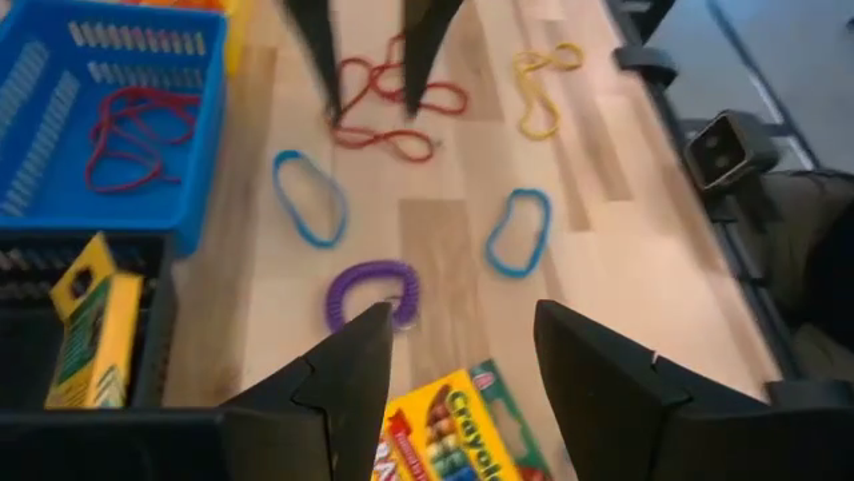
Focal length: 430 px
(1) Would the gripper have to move left or right to meet the purple coil near <378, 269>?
Solution: left
(2) The gripper tips — how far from the yellow-and-green crayon pack near <96, 293>? Roughly is fine. Write numbers in words.
Solution: one hundred seventy-three millimetres
(3) Looking at this frame, should the TCP go left to align with the blue basket near <84, 48>? Write 1 for yes and 0 for no.
Solution: 1
(4) how much left or right till im lined up with the Crayola crayon pack near <441, 438>
Roughly is fine. Write numbers in words.
Solution: left: five millimetres
